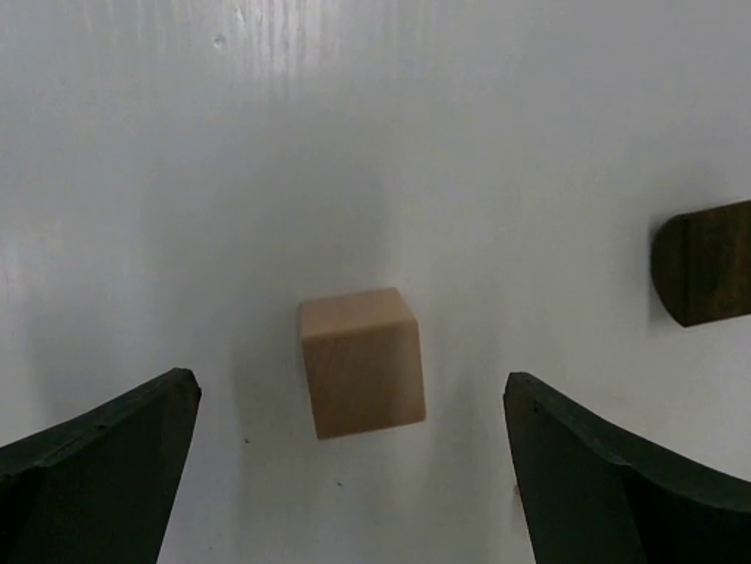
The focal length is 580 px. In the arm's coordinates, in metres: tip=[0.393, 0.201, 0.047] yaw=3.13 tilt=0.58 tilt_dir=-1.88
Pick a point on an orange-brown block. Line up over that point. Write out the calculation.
Orange-brown block: at (360, 336)
Where the gripper would land: (348, 383)
Gap right in the image ≈ 0.003 m
Gap up in the image ≈ 0.013 m
Image right, in the arm's axes = (cos(yaw), sin(yaw)) = (cos(3.13), sin(3.13)) = (-1.000, 0.012)
Image up, in the arm's axes = (-sin(yaw), cos(yaw)) = (-0.012, -1.000)
Move = gap right × image right + gap up × image up = 0.003 × (-1.000, 0.012) + 0.013 × (-0.012, -1.000) = (-0.003, -0.013) m
New position = tip + move = (0.393, 0.201) + (-0.003, -0.013) = (0.390, 0.188) m
Distance to move = √((-0.003)² + (-0.013)²) = 0.013 m
Lined up before the move (within 0.02 m)? 0.013 < 0.02, so yes
